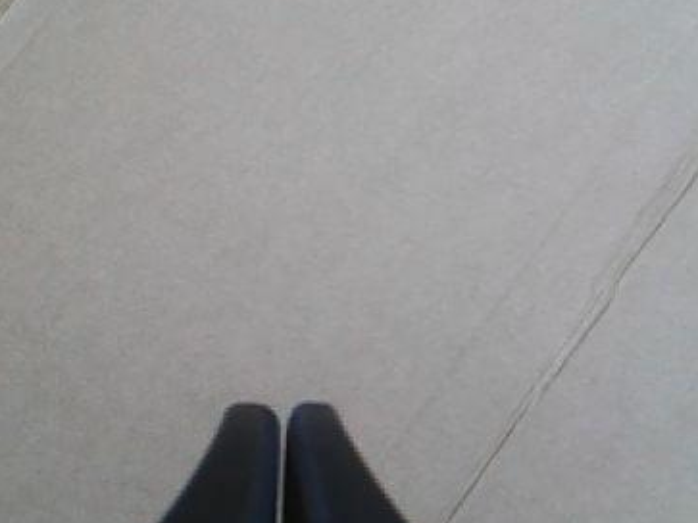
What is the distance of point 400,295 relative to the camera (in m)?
0.256

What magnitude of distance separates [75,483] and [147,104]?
4.17 inches

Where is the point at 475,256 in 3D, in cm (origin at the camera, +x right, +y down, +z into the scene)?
(3.4, -0.1, 25.7)

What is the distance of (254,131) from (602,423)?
0.393 feet

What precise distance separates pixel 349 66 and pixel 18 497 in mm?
148

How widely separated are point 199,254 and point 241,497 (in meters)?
0.169

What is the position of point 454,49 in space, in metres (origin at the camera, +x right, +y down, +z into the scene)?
(0.029, -0.060, 0.267)

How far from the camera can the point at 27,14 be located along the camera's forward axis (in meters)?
0.272

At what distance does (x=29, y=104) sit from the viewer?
0.267 meters

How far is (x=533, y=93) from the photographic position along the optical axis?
265 mm

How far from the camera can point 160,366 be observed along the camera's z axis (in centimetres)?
25.4

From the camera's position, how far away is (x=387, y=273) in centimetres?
25.7

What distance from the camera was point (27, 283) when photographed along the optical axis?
0.847 feet

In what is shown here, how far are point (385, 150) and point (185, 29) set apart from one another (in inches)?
2.69

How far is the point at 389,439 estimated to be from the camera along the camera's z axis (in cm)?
25.0

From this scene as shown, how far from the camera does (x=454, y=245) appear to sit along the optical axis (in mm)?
258

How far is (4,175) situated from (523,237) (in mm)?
145

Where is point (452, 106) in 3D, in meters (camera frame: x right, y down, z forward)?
(0.029, -0.043, 0.265)
